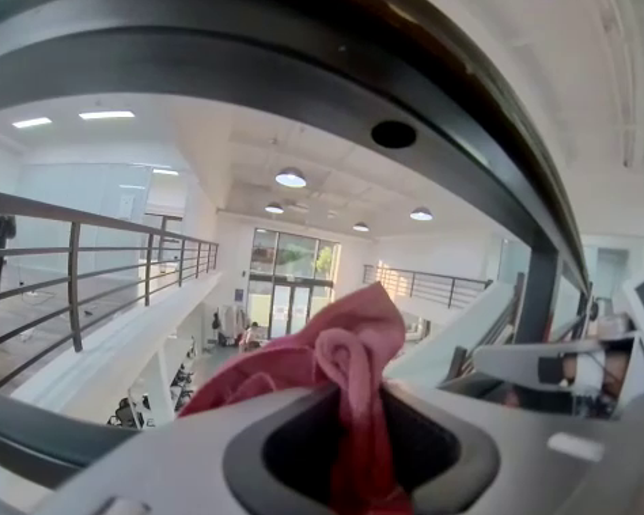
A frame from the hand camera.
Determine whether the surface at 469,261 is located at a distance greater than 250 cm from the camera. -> yes
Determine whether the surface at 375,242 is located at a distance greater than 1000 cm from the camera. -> no
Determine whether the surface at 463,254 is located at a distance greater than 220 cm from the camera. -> yes
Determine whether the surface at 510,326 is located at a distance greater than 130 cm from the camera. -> yes
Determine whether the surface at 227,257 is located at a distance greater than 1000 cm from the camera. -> no
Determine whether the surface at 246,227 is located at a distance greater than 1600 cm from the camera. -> no
